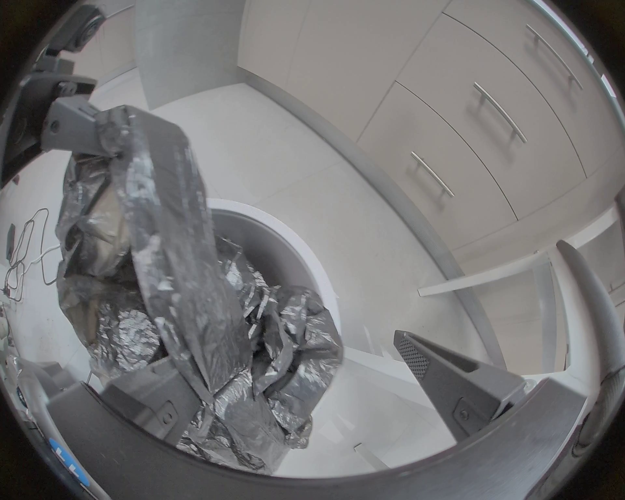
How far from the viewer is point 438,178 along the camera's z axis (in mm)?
340

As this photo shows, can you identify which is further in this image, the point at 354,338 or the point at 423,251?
the point at 423,251

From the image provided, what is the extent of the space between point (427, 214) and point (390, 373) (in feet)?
1.508

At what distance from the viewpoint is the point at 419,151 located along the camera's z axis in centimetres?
35.1

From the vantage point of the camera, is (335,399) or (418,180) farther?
(418,180)

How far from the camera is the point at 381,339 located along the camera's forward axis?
0.401 meters

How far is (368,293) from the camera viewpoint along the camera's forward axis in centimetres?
43.6

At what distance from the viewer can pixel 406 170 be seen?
0.410 m

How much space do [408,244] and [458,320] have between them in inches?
15.03

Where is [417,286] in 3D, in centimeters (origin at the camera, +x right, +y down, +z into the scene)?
(34.3, 11.8, 49.4)

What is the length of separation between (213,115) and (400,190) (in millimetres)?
763

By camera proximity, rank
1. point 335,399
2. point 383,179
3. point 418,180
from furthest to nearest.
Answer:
point 383,179 → point 418,180 → point 335,399

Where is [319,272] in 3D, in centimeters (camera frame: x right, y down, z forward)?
(0.6, 2.0, 15.0)

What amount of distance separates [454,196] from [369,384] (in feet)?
1.713

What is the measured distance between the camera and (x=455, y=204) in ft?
1.171

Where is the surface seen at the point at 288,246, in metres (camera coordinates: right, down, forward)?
(-0.022, -0.004, 0.157)

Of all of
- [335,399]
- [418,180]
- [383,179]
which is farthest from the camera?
[383,179]

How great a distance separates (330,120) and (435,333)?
79.3cm

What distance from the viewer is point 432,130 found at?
29.4cm

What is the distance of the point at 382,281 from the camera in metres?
0.460

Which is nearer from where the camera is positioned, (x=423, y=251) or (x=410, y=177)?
(x=410, y=177)

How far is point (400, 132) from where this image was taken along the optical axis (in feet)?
1.166

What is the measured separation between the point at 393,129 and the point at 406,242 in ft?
1.181
